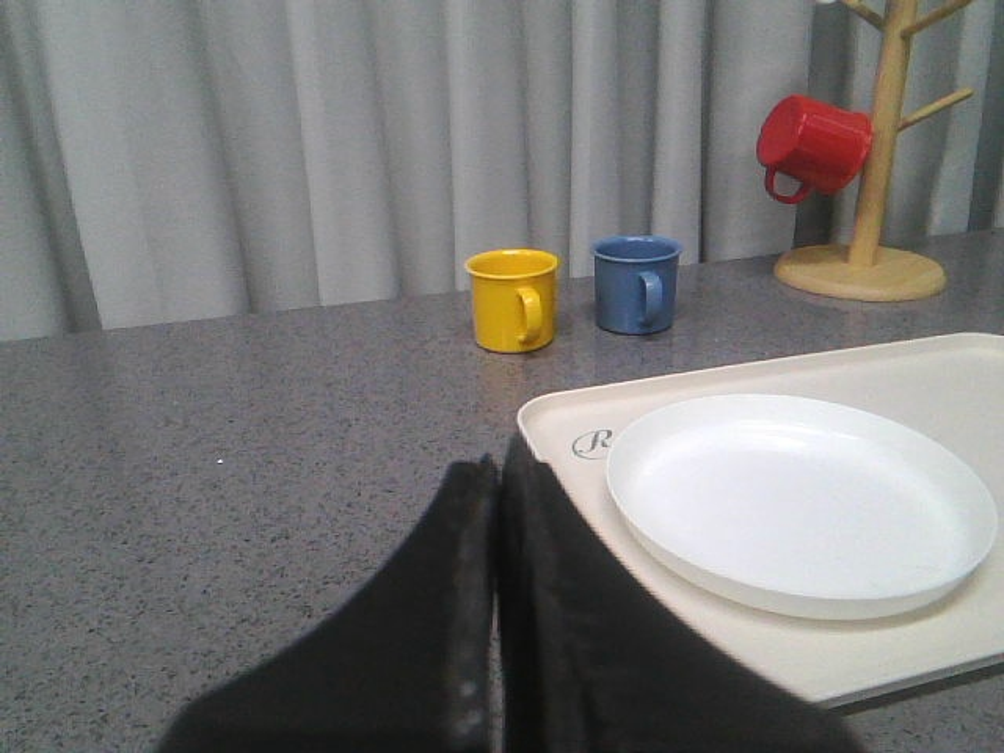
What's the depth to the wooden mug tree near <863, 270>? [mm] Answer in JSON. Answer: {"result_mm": 757}
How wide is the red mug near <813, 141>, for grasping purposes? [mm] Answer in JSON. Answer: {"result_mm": 95}
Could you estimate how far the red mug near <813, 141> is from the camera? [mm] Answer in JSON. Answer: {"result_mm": 680}
